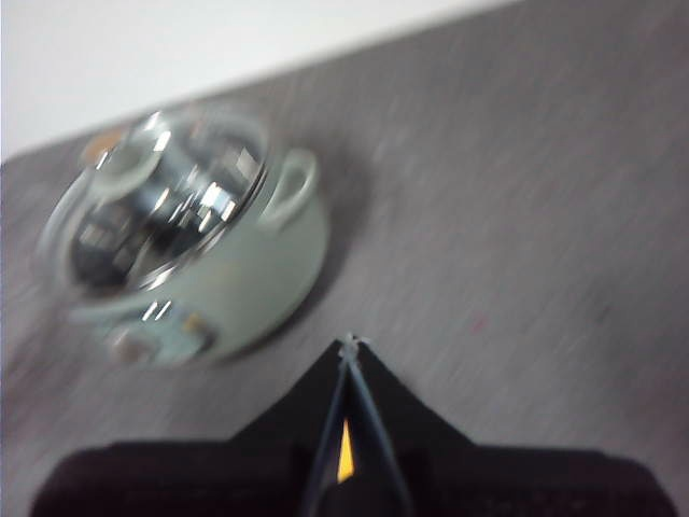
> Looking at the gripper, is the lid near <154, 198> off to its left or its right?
The answer is left.
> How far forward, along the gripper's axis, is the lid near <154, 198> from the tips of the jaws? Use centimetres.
About 36.8 centimeters.
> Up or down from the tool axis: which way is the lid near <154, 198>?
You'd move down.
